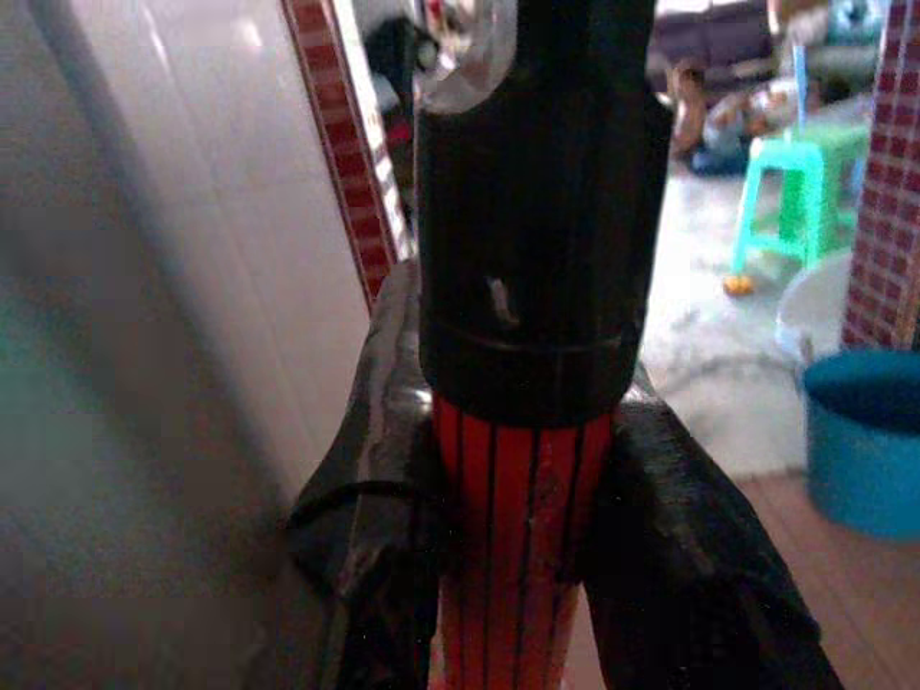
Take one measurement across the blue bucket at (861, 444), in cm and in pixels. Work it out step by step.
Actual size ≈ 30.9 cm
Endpoints: (861, 351), (861, 529)
Apparent size = 529 - 351 = 178 px
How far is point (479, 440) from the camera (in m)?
0.061
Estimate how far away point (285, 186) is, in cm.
90.3
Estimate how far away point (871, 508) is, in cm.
95.3
